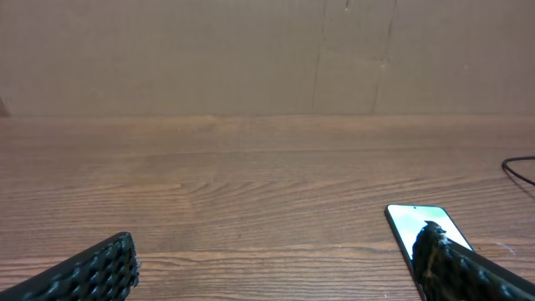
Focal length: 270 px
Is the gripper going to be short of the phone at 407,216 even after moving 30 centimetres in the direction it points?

No.

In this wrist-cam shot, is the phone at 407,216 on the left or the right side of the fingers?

right

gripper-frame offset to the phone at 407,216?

Right: 17.1 centimetres / down: 14.6 centimetres / forward: 19.2 centimetres.

